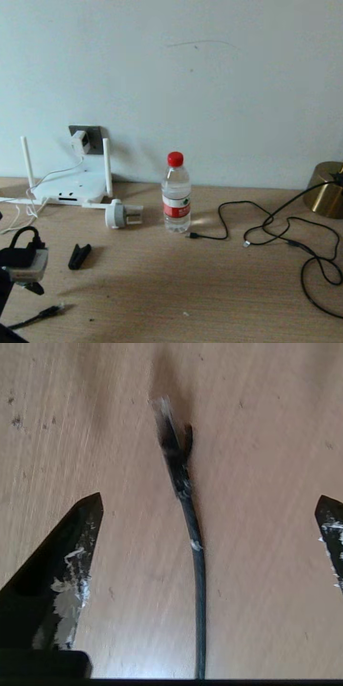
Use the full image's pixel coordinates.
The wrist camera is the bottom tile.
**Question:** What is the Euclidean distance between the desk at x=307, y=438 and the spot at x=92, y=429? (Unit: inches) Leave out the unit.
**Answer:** 4.3

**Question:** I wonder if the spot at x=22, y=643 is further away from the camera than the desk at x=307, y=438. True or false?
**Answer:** false

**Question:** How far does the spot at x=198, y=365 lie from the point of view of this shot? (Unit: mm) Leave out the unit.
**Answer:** 144

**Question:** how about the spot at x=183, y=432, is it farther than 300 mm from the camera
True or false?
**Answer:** false

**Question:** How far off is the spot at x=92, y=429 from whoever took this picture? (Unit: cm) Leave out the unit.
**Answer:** 14.9

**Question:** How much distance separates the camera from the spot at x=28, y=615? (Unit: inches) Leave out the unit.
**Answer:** 2.8

